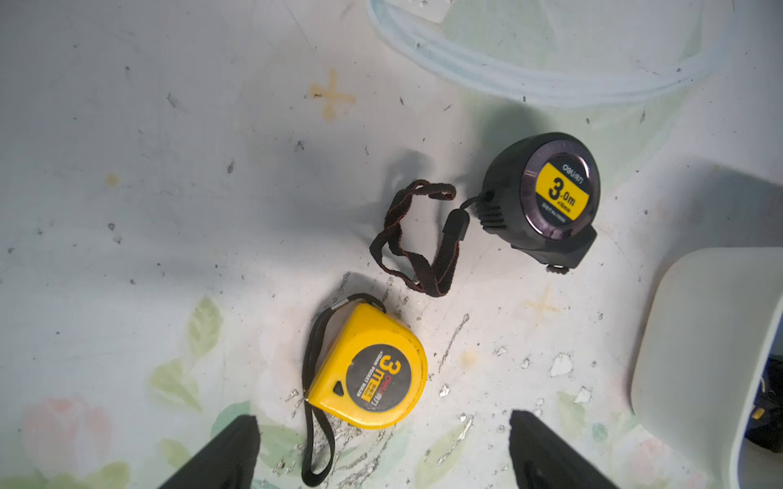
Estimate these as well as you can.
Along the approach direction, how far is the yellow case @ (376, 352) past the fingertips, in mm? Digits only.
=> 44
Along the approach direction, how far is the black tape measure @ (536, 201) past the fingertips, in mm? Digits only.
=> 75
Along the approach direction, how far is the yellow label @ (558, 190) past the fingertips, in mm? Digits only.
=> 79
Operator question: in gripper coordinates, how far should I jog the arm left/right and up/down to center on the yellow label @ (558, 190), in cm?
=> 9.1 right, 5.5 up
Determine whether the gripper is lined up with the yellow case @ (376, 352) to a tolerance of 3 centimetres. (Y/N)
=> Y.
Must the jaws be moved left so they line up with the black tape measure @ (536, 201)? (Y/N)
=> N.
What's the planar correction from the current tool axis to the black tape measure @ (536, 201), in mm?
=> 78 right, 51 up
